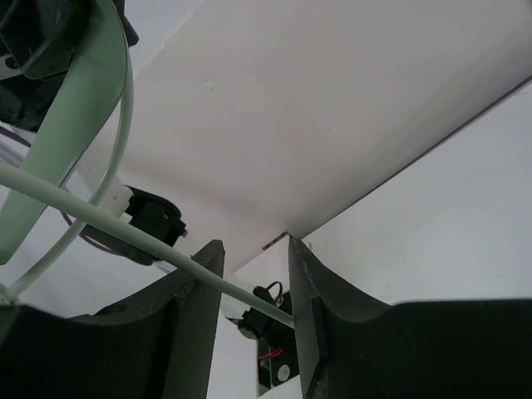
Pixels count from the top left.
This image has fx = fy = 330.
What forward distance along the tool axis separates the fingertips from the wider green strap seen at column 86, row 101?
4.2 centimeters
